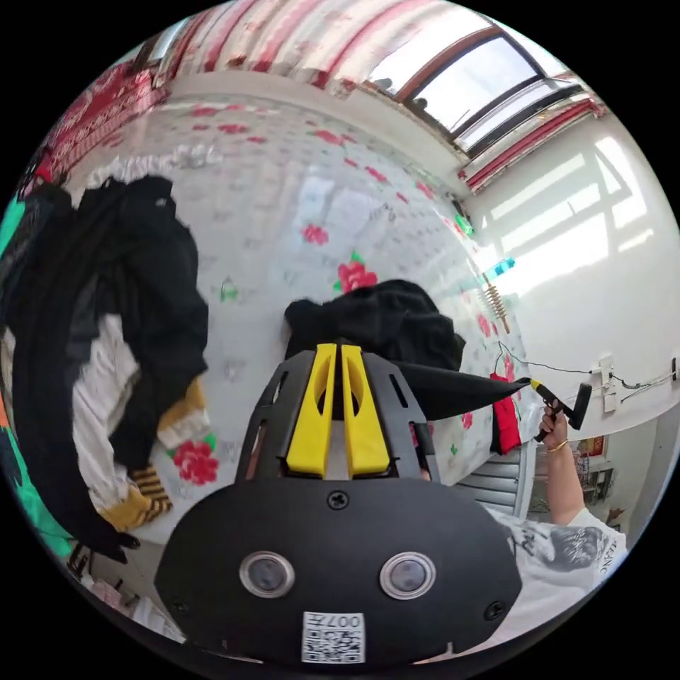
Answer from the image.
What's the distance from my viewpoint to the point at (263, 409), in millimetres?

77 mm from the camera.

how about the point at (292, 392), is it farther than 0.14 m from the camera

nope

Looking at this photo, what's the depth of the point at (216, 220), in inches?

Somewhere near 13.0 in.

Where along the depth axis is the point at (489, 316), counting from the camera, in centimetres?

86.7 cm, roughly.

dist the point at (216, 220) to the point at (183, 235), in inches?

Straight line: 3.7 in.

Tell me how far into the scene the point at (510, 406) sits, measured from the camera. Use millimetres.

Approximately 654 mm.

